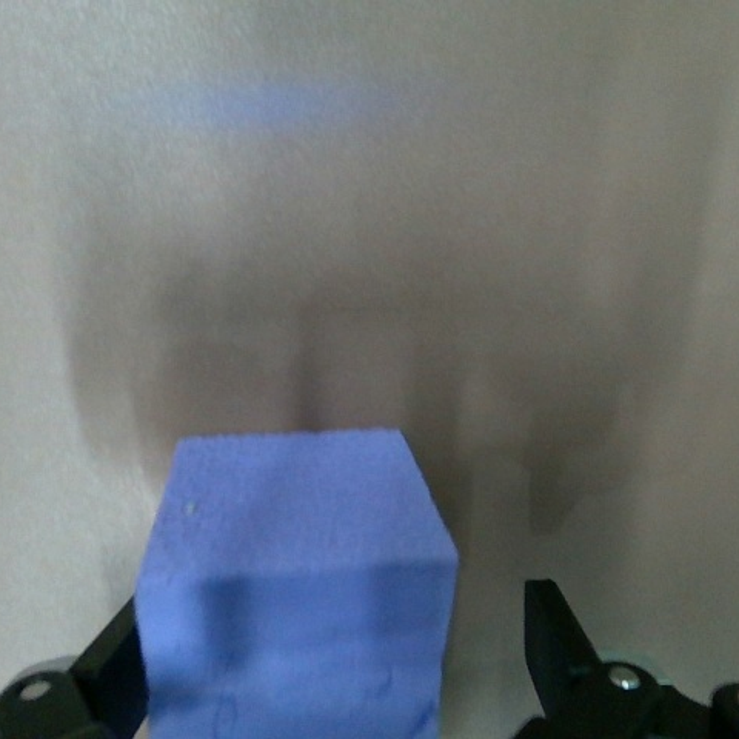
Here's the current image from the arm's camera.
Q: How far away is the purple block from the hand's fingertips, in cm? A rough figure will do. Write numbers in words.
A: Seven centimetres.
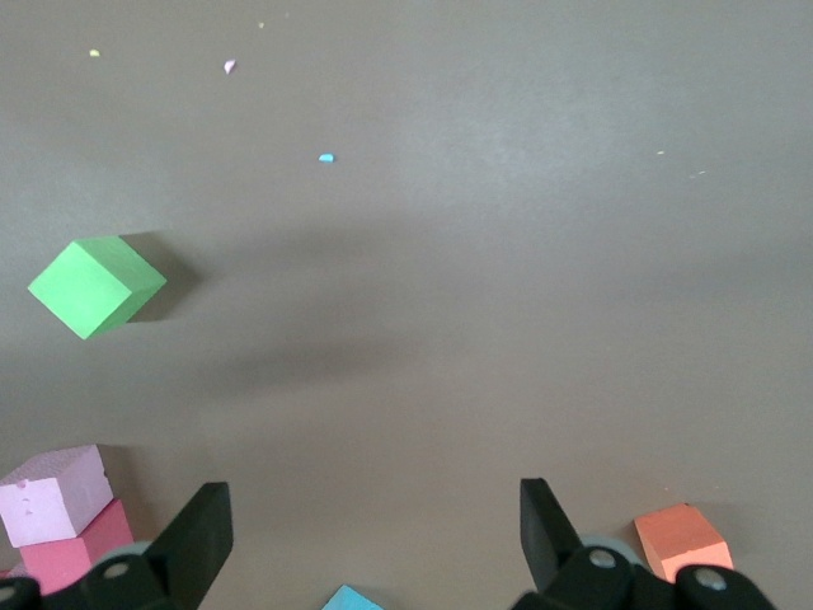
Q: How far away is the green cube near (94, 286) from the hand's fingertips, in cm? A rough figure will do. Write numbers in words.
A: Thirty-four centimetres.
